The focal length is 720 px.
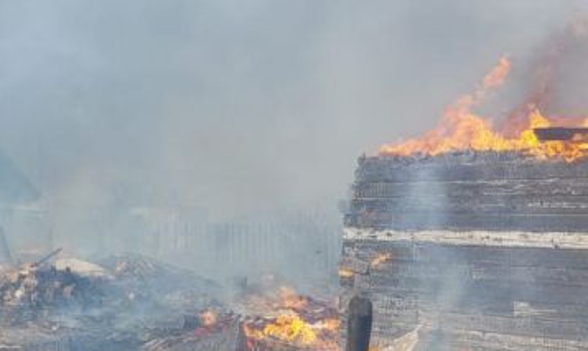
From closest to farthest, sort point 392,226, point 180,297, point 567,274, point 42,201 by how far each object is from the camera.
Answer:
point 567,274 → point 392,226 → point 180,297 → point 42,201

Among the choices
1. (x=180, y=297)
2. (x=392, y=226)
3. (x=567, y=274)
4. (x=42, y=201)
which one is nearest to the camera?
(x=567, y=274)

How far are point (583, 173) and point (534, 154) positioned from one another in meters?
0.72

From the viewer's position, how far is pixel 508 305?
11042 millimetres

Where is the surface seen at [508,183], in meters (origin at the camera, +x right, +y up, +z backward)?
(3.03, -0.16, -11.16)

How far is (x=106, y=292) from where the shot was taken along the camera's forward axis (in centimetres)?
1819

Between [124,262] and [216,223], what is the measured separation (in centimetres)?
902

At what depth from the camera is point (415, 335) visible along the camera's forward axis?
36.1 feet

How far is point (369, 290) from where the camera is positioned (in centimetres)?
1256

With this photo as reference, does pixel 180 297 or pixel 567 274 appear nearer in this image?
pixel 567 274

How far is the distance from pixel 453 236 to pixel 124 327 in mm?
7273

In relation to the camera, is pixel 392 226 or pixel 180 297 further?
pixel 180 297

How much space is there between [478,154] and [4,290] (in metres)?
11.6

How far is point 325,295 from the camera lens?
1945 centimetres

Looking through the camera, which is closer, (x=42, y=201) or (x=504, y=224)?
(x=504, y=224)

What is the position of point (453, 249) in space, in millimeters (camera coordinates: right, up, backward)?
(2397, -1173, -11637)

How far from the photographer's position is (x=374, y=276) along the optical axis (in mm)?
12545

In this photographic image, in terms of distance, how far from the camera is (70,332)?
14.1 metres

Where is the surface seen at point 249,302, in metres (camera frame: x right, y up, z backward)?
(-1.12, -3.11, -17.52)

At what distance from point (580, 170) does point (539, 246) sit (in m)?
1.15

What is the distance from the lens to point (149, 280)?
67.0 ft

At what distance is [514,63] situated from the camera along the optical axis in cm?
2271

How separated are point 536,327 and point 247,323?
15.6ft
